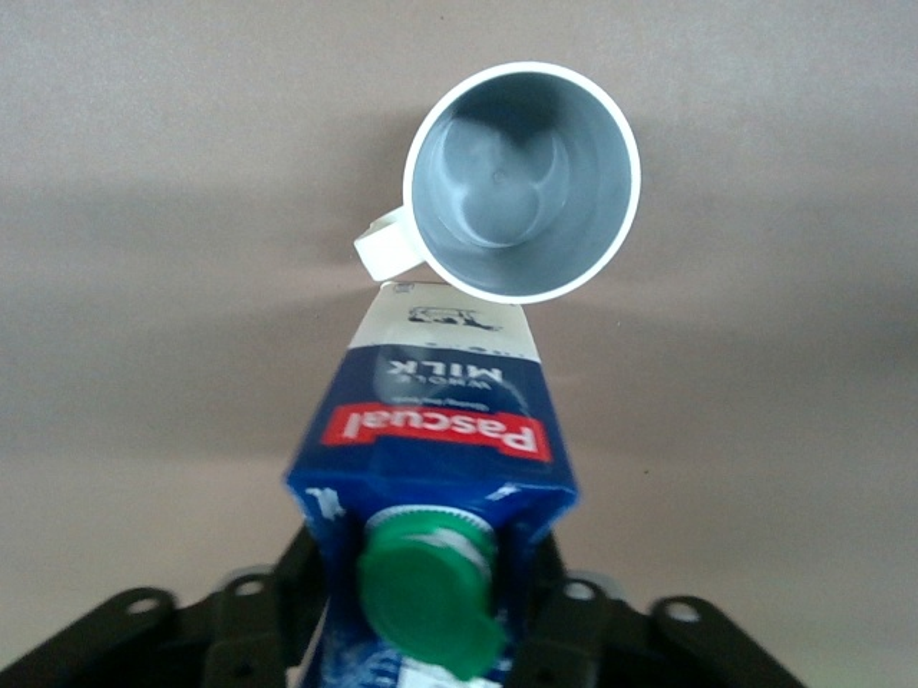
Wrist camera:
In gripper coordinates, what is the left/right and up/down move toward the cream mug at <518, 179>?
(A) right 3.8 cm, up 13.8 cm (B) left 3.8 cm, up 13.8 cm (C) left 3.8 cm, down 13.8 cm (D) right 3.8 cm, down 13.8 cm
A
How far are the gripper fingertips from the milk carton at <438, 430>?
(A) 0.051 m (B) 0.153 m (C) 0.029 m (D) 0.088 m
A
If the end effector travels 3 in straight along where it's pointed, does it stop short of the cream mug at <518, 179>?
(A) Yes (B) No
A
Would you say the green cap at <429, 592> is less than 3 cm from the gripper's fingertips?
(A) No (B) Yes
A
